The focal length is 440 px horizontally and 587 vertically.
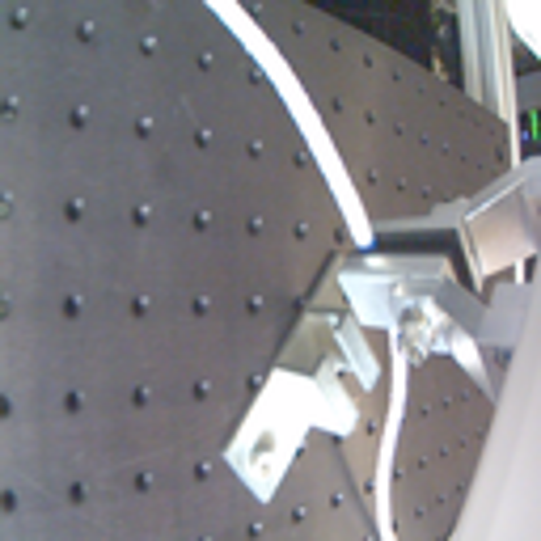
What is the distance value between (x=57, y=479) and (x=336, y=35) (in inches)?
7.77

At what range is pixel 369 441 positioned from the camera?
0.730 feet

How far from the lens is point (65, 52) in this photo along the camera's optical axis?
140mm

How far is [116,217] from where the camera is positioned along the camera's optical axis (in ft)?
0.494

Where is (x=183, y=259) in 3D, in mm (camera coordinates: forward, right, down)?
(166, -31, -3)

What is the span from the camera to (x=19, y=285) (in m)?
0.130

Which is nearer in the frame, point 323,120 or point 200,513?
point 200,513

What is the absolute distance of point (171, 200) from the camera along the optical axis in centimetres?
16.3

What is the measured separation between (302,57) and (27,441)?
16.9 centimetres

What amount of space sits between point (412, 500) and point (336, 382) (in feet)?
0.390

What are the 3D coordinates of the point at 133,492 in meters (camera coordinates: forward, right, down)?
(0.151, -0.049, 0.062)

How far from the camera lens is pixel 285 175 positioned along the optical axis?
7.65 inches

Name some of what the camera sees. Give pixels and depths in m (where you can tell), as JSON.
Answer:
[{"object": "grey angled fixture bracket", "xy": [297, 412], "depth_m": 0.190}, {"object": "cable", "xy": [306, 137]}]

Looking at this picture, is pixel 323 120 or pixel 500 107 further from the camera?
pixel 500 107

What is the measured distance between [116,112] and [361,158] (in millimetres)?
126

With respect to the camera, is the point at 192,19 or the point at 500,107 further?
the point at 500,107

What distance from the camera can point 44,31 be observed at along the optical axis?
0.135 m

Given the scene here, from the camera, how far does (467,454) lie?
282 millimetres
